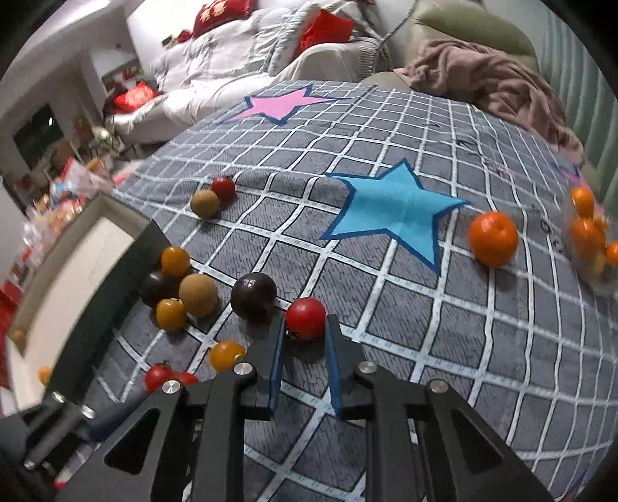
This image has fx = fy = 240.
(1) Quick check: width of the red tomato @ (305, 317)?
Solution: 2.0cm
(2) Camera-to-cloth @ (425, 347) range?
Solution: 11.3cm
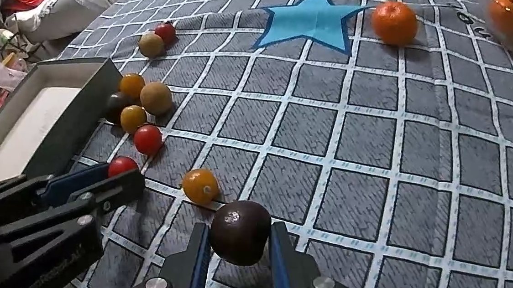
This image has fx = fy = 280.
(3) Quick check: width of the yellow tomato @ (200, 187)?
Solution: 1.9cm
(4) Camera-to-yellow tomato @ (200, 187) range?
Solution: 15.3cm
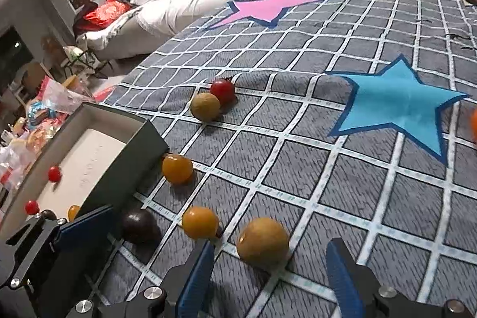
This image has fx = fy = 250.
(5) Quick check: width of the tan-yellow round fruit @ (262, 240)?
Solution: 2.6cm
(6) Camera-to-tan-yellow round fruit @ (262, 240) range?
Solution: 11.7cm
